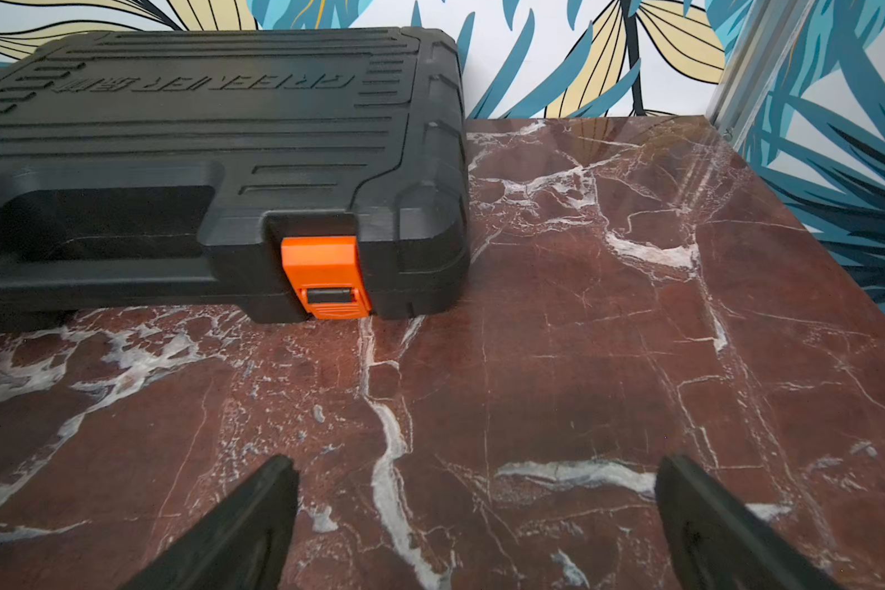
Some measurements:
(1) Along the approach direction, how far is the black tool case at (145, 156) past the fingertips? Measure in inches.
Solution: 5.9 in.
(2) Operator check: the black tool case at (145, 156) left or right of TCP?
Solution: Left.
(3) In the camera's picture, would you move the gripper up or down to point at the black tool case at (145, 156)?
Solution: Up.
